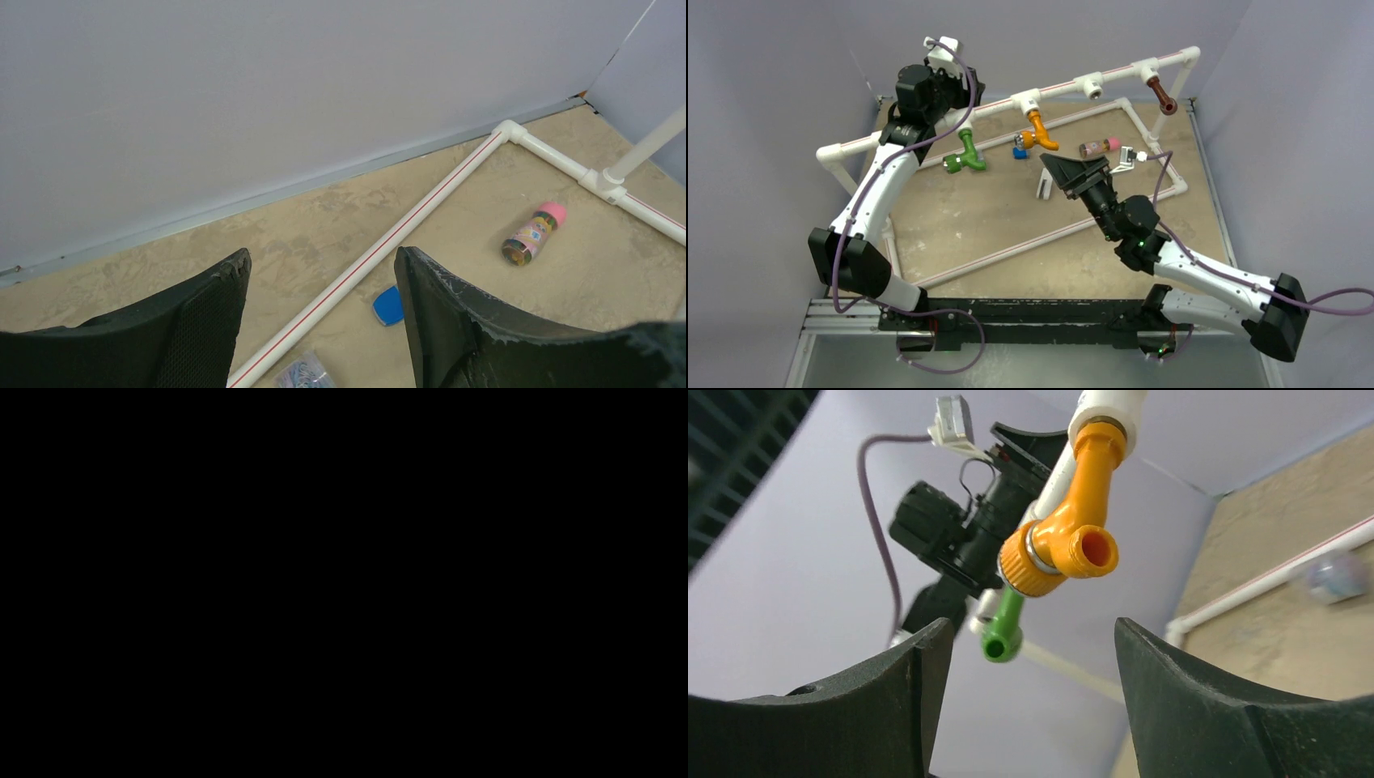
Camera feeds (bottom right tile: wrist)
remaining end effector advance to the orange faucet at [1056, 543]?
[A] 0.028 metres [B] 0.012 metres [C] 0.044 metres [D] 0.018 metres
A
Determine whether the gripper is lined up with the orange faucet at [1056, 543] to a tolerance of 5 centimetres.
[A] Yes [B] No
A
